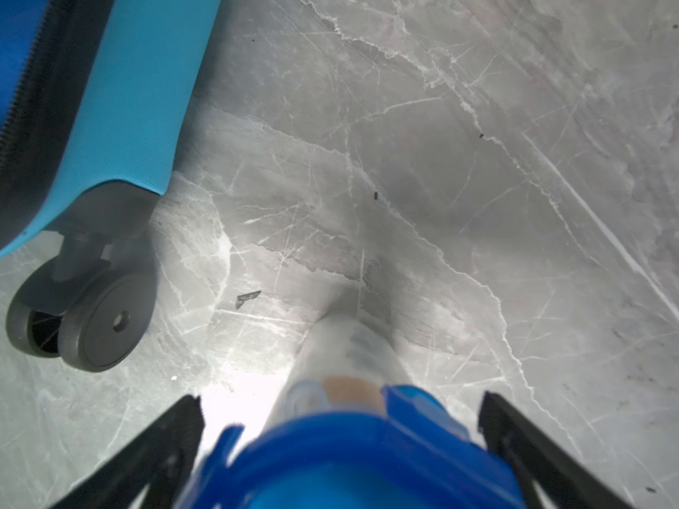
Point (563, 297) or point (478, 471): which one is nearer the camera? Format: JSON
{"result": "point (478, 471)"}
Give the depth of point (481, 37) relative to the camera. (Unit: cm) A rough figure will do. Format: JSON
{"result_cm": 20}
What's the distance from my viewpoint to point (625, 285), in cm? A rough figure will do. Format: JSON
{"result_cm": 20}
